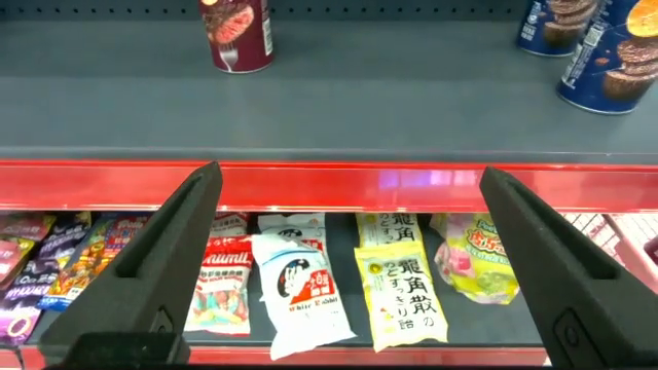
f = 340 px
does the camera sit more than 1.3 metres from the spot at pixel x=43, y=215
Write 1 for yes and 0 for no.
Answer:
0
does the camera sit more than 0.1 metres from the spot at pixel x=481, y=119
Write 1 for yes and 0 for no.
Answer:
1
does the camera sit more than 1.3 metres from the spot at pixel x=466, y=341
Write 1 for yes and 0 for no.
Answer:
0
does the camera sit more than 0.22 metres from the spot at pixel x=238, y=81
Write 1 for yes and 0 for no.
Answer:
1
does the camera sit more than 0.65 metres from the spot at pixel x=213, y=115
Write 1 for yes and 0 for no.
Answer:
0
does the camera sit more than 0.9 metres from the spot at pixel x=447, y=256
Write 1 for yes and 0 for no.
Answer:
0
